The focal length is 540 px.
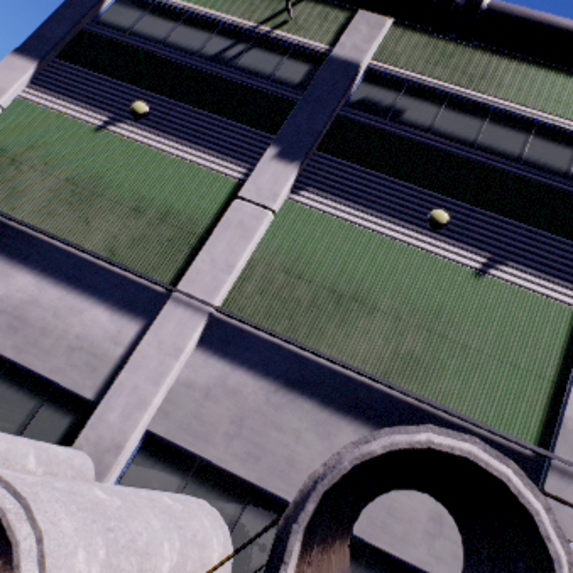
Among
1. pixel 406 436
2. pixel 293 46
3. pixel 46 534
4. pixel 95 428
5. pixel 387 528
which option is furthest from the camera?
pixel 293 46

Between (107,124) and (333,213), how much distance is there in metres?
6.42

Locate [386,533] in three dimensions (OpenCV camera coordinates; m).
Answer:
(1.77, 4.20, 9.52)

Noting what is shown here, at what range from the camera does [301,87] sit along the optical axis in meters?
13.9

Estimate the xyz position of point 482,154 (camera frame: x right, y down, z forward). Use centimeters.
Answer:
(466, -315, 1205)

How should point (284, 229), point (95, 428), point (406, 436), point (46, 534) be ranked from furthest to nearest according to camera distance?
point (284, 229), point (95, 428), point (46, 534), point (406, 436)

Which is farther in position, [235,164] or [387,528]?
[235,164]

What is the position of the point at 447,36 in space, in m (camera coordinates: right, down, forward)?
(3.97, -6.22, 12.47)

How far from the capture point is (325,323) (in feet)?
36.7

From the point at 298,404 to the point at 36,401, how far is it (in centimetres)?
518

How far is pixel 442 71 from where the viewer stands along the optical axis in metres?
13.2

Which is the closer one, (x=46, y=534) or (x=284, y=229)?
(x=46, y=534)

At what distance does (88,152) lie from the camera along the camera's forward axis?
14020 mm

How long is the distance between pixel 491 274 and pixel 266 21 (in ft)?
31.5

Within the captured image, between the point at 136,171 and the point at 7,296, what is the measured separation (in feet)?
12.5

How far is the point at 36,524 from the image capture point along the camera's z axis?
4.95 meters

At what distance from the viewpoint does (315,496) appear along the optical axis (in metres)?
3.87

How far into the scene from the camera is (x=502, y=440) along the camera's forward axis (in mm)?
9659

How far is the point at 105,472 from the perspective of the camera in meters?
10.7

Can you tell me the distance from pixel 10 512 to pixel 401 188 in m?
9.52

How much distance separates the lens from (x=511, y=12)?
1140 centimetres

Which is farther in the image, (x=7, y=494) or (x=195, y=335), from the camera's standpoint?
(x=195, y=335)

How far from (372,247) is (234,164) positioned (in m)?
4.03
